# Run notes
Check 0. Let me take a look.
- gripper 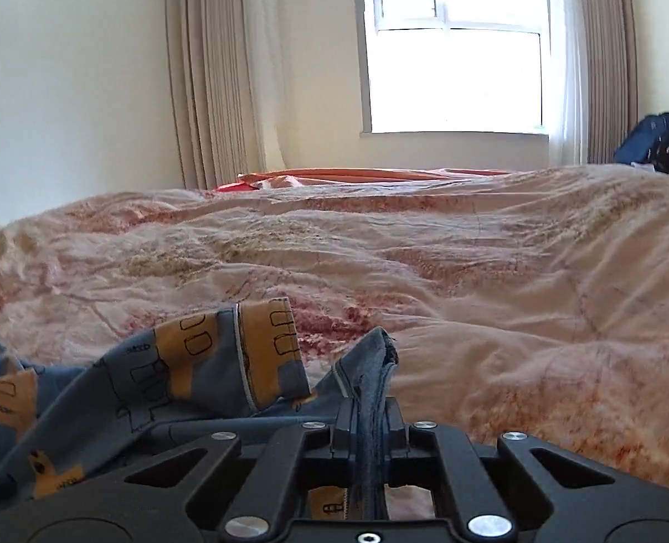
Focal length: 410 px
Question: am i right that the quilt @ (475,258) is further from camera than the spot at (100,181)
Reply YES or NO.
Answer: NO

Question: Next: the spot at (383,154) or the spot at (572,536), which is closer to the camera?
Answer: the spot at (572,536)

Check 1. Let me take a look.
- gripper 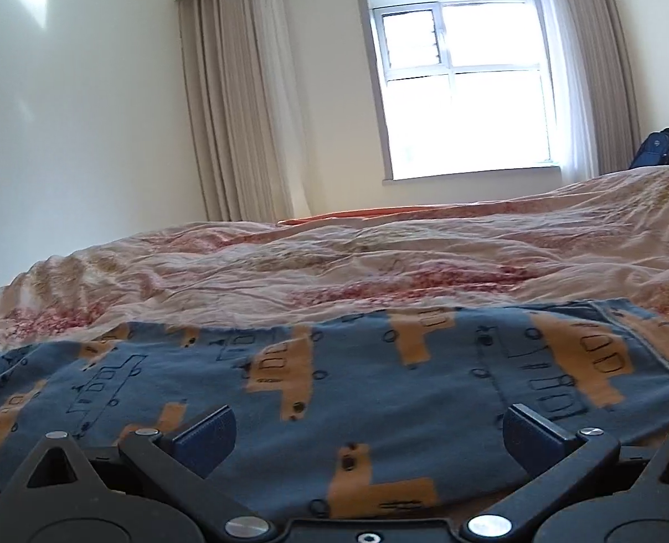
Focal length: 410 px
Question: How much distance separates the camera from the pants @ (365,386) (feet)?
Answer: 0.7 ft

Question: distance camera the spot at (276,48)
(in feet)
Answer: 8.7 ft

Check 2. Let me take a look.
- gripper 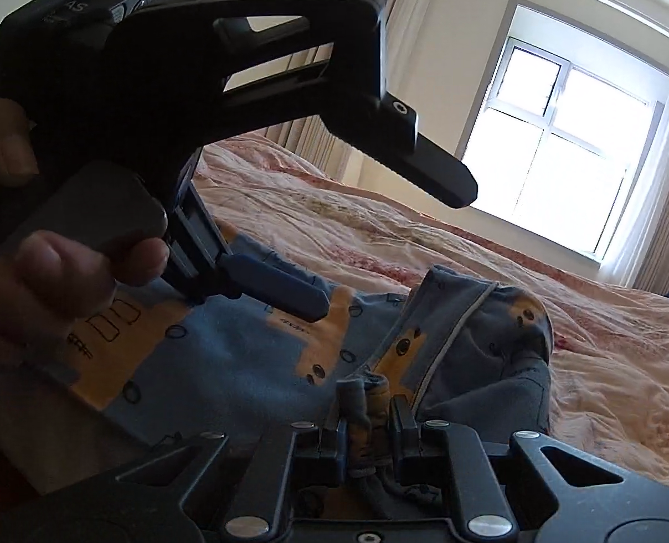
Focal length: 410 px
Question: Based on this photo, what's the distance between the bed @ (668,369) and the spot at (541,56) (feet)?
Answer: 11.8 ft

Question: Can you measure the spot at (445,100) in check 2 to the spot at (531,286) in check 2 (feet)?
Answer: 8.4 ft

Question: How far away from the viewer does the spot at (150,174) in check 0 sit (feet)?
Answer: 8.4 ft

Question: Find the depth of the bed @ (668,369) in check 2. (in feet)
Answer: 1.2 ft

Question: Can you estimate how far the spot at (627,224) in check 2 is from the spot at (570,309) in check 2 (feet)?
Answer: 8.6 ft

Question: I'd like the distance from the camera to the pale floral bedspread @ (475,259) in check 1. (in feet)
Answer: 1.5 ft

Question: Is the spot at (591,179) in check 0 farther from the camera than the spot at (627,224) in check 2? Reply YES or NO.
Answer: NO

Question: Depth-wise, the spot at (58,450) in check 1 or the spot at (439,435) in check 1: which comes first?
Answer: the spot at (58,450) in check 1

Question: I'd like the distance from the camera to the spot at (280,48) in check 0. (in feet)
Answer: 8.5 ft

